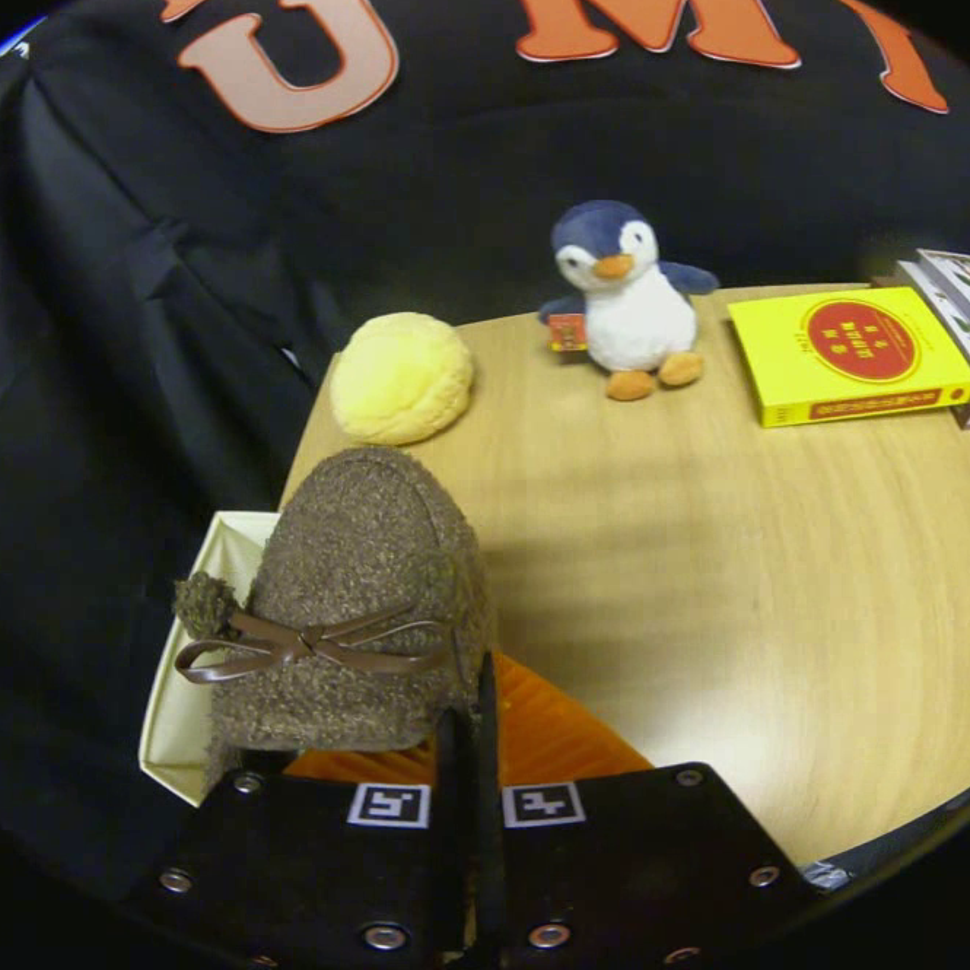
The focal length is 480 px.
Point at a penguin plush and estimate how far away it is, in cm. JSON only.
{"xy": [627, 299], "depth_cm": 41.9}
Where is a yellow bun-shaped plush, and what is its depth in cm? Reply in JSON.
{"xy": [401, 378], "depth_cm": 47.2}
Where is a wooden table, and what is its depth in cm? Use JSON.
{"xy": [778, 576], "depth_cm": 33.2}
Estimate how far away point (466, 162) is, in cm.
51.7
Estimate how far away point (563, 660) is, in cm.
35.4
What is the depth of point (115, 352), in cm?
63.8
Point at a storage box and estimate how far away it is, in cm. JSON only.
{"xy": [180, 730], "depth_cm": 26.6}
